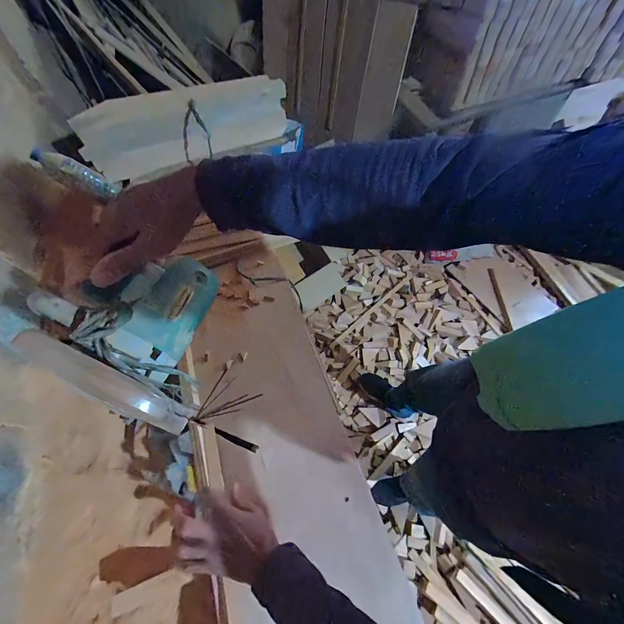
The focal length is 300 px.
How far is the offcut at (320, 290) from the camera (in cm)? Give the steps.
Edges: (299, 295), (342, 269)
Actual size ≈ 25.9 cm
Size in pixels = √((342 − 299)² + (295 − 269)²) = 50 px
Depth = focal length × actual size / size in pixels = 300 × 25.9 / 50 = 155.4 cm
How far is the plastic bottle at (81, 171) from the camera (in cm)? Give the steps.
Edges: (30, 152), (117, 195)
Actual size ≈ 25.1 cm
Size in pixels = √((117 − 30)² + (195 − 152)²) = 97 px
Depth = focal length × actual size / size in pixels = 300 × 25.1 / 97 = 77.6 cm
